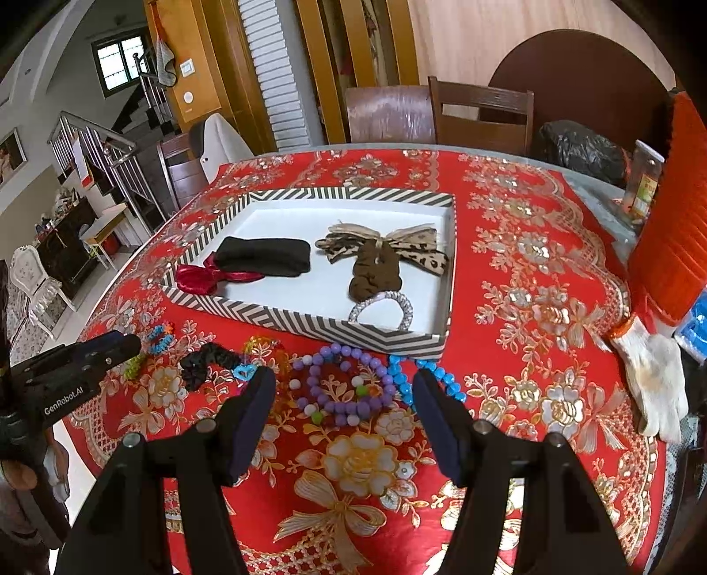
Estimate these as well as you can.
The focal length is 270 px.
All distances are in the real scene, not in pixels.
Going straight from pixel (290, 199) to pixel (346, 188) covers 4 inches.
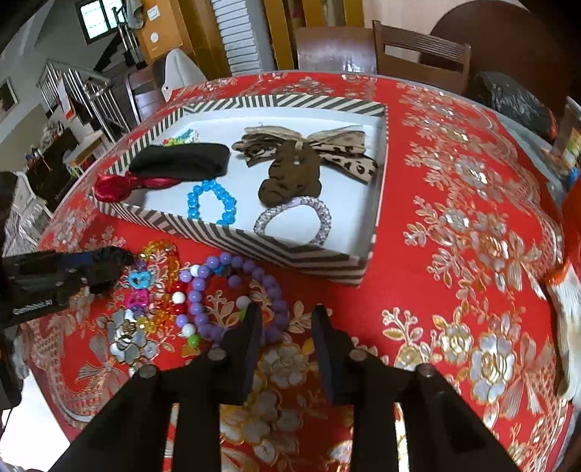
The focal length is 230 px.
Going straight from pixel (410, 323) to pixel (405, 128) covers 10 inches.
